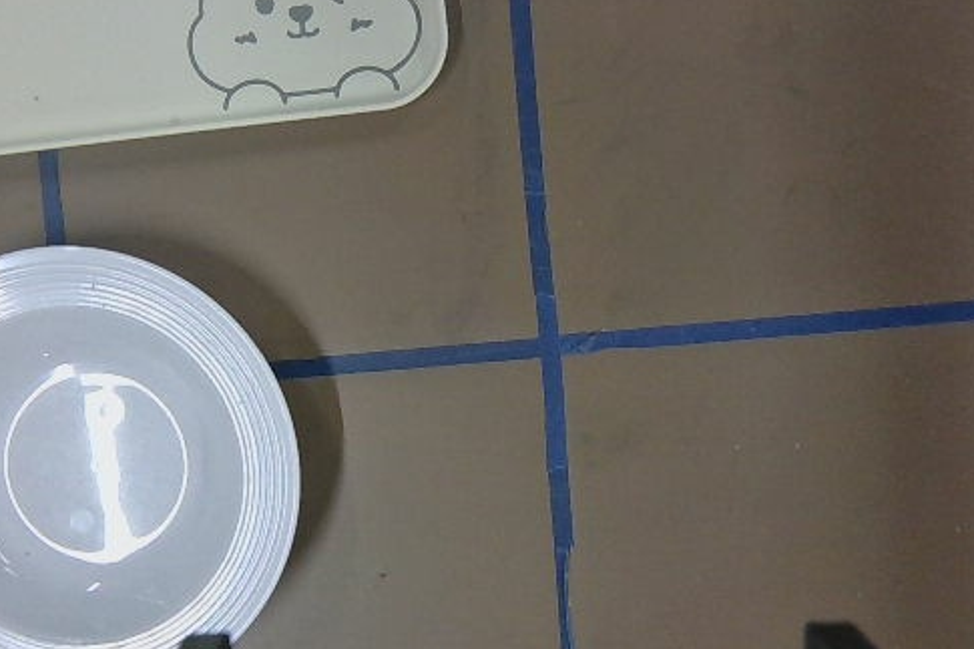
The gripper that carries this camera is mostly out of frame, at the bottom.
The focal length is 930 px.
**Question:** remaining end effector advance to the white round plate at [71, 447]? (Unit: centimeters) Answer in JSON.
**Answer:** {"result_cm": 31.6}

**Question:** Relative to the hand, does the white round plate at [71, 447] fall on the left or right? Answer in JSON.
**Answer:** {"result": "left"}

